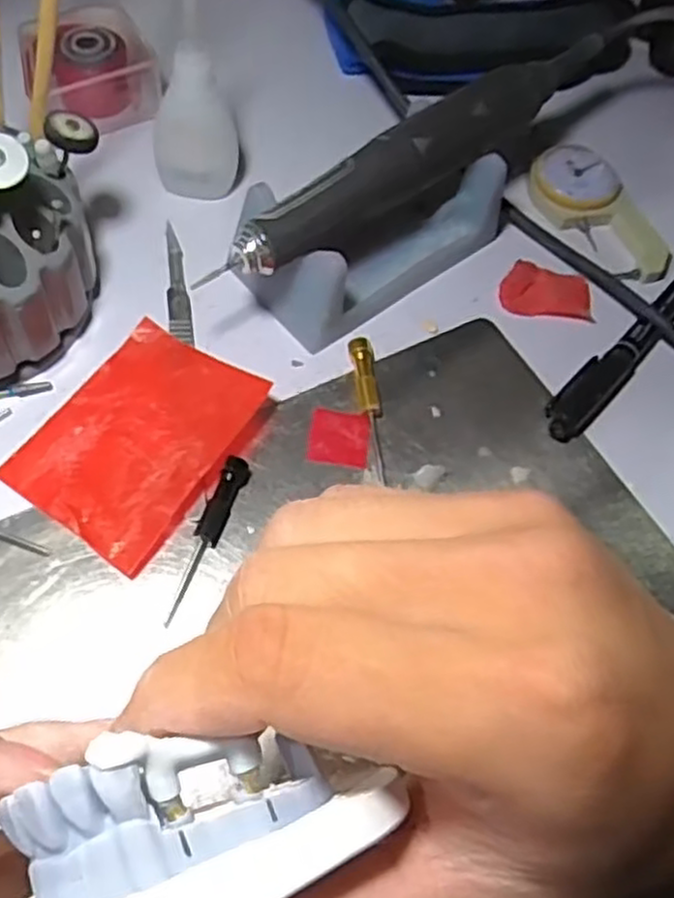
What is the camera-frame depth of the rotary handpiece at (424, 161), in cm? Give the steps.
Edges: (195, 289), (604, 42)
True size across the view ≈ 18.7 cm
Size in pixels = √((604 - 195)² + (289 - 42)²) = 478 px
Focal length ≈ 750 px
Distance from the camera = focal length · true size / size in pixels = 750 · 18.7 / 478 = 29.3 cm
